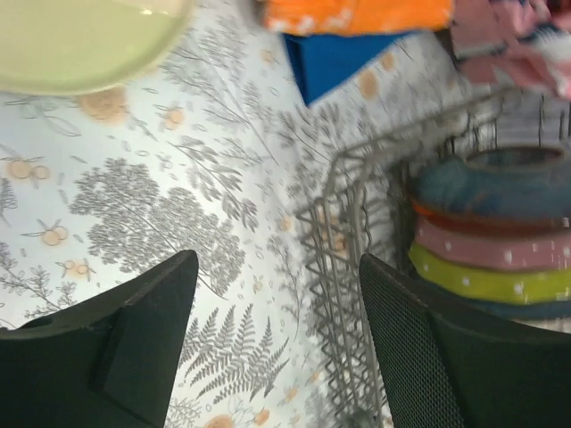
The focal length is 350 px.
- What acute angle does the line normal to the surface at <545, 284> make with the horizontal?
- 46 deg.
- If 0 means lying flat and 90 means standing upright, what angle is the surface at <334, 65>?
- 21 deg.
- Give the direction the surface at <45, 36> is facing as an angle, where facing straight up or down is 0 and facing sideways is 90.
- 3 deg.
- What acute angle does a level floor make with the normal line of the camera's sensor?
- 51 deg.
